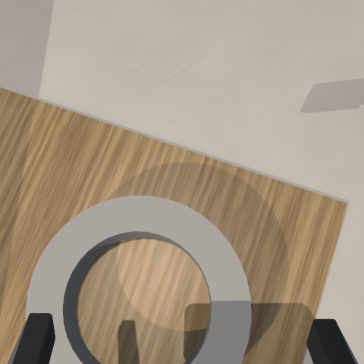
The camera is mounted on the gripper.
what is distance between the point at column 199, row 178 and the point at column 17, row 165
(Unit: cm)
approx 11.4 cm
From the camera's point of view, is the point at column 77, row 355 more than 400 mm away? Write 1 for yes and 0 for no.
0
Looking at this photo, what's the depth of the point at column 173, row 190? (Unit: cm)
Depth: 25.2 cm.
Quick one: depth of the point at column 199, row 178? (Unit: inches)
Roughly 10.0 in.
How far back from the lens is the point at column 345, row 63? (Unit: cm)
Roughly 27.1 cm from the viewpoint.
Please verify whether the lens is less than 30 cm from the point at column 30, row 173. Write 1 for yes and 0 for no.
1
